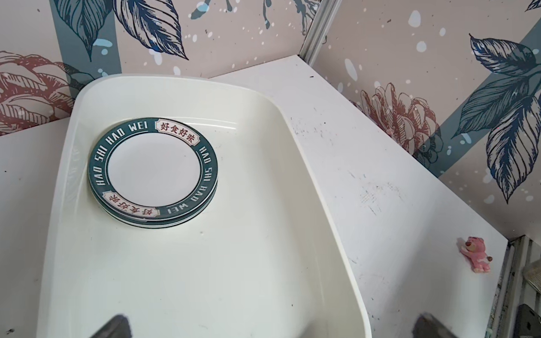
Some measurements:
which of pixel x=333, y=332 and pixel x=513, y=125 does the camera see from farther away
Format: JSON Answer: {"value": "pixel x=513, y=125"}
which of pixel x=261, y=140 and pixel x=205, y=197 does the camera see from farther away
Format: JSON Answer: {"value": "pixel x=261, y=140"}
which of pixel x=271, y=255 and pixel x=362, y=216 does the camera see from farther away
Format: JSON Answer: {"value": "pixel x=362, y=216"}
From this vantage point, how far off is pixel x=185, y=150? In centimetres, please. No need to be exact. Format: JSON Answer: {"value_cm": 48}
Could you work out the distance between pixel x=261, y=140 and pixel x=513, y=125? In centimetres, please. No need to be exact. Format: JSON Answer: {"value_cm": 55}
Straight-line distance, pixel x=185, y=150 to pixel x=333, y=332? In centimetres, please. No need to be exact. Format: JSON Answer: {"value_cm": 33}
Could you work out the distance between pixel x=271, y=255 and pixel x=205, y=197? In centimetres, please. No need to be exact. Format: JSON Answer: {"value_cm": 13}
